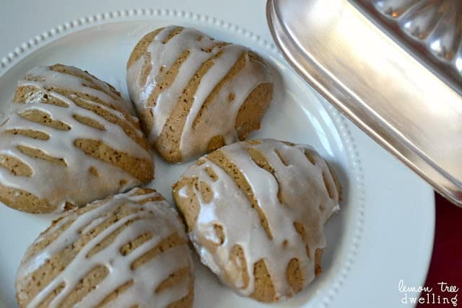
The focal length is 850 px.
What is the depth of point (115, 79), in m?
0.459
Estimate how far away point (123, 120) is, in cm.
42.5
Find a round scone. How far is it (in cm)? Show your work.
Pixel: (259, 214)
Opposite edges: (233, 145), (289, 296)
Apparent size = sqrt((289 - 233)**2 + (296 - 145)**2) = 161 px
Real size ~ 7.8 cm
Distance from the camera = focal length * real size / apparent size = 850 * 7.8 / 161 = 41.2 cm
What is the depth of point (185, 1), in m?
0.467
